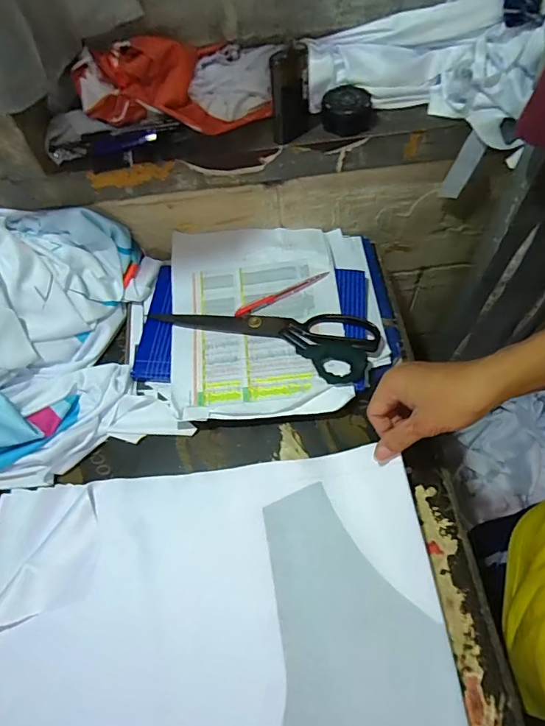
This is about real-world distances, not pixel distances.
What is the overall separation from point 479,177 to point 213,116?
354mm

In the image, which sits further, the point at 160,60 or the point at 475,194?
the point at 475,194

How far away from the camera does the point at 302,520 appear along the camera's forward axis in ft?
1.540

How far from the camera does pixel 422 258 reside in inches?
28.63

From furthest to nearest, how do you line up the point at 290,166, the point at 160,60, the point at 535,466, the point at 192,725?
the point at 535,466
the point at 290,166
the point at 160,60
the point at 192,725

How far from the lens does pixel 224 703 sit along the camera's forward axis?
40.8 cm

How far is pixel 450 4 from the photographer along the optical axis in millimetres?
475

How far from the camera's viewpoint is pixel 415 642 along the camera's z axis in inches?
16.31

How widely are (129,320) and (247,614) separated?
391 millimetres

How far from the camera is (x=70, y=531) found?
0.481 metres

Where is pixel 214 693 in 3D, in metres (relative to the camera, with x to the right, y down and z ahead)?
(-0.053, 0.306, 0.412)

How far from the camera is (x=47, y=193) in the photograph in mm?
538

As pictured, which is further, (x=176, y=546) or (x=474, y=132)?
(x=474, y=132)

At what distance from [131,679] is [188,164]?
1.785 feet

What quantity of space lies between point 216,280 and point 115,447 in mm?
252

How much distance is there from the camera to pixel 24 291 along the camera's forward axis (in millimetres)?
546

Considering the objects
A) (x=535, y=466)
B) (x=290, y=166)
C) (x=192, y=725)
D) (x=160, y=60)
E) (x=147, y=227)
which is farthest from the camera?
(x=535, y=466)

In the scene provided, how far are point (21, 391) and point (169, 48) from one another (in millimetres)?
415

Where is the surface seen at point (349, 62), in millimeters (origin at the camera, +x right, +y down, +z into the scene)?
(88, -344, 509)

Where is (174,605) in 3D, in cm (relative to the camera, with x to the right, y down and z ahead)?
(-9.9, 24.5, 45.0)

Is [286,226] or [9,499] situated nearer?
[9,499]

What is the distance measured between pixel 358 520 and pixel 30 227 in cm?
52.3

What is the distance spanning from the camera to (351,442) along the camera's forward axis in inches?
20.38
